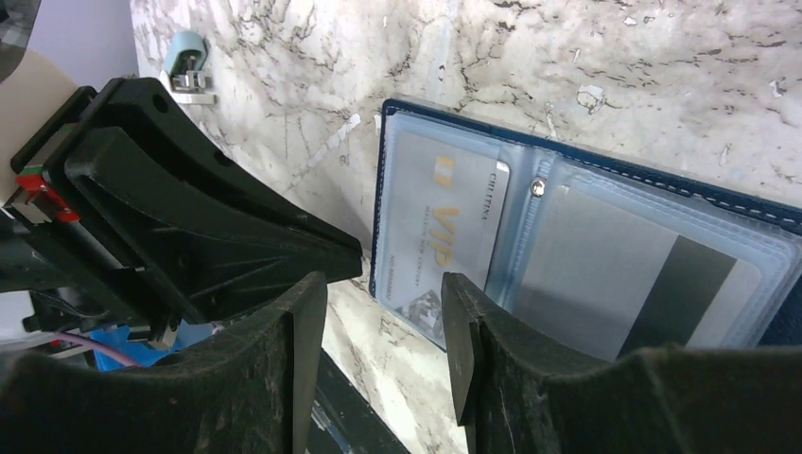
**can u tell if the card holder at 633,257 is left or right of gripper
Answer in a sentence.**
The lateral correction needed for the card holder at 633,257 is to the right.

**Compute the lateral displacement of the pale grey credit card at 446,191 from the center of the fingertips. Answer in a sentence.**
The lateral shift required before the jaws line up with the pale grey credit card at 446,191 is 0.024 m to the right.

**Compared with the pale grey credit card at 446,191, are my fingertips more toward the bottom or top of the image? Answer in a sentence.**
The fingertips are nearer the bottom of the image than the pale grey credit card at 446,191.

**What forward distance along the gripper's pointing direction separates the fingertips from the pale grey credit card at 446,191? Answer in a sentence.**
Looking down the gripper's axis, the fingertips are behind the pale grey credit card at 446,191 by 0.031 m.

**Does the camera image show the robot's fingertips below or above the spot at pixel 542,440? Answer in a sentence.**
In the camera image, the robot's fingertips are above the spot at pixel 542,440.

